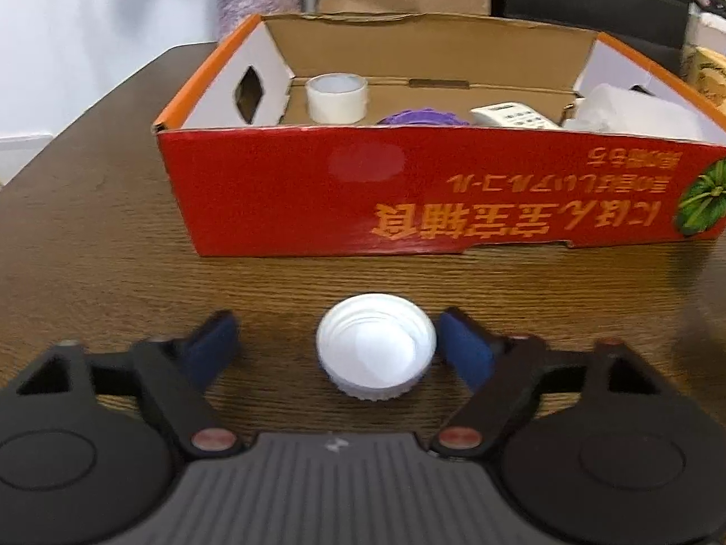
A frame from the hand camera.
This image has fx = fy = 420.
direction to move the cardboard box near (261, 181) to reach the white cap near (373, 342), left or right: right
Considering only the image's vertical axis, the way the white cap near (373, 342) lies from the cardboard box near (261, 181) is down.
